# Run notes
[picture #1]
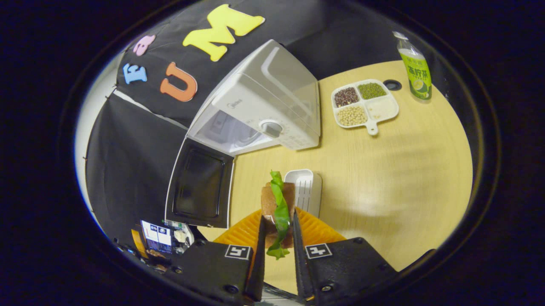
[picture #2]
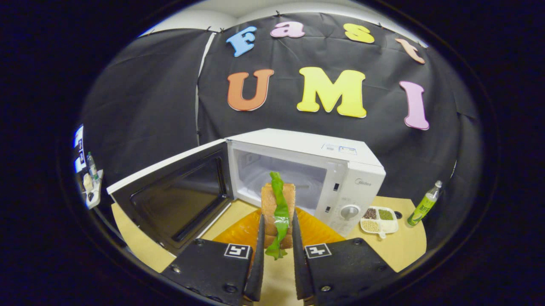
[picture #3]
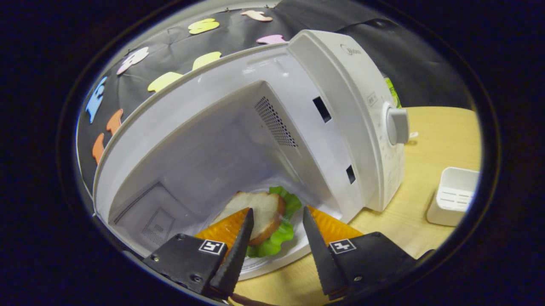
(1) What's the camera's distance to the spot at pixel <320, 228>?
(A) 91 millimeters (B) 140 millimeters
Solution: (A) 91 millimeters
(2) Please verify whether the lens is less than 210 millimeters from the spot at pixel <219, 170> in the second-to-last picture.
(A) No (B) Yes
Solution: (A) No
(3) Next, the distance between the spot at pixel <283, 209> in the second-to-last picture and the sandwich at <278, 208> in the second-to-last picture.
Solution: 5 millimeters.
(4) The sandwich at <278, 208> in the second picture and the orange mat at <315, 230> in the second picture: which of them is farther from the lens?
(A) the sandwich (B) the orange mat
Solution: (A) the sandwich
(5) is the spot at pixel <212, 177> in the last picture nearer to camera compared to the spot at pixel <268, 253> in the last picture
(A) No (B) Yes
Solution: (A) No
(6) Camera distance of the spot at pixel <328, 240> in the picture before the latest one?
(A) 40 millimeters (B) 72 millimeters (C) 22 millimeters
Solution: (B) 72 millimeters
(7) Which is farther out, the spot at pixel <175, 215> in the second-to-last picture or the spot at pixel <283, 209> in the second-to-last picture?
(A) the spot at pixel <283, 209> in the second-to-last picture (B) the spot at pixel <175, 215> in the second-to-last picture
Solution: (B) the spot at pixel <175, 215> in the second-to-last picture
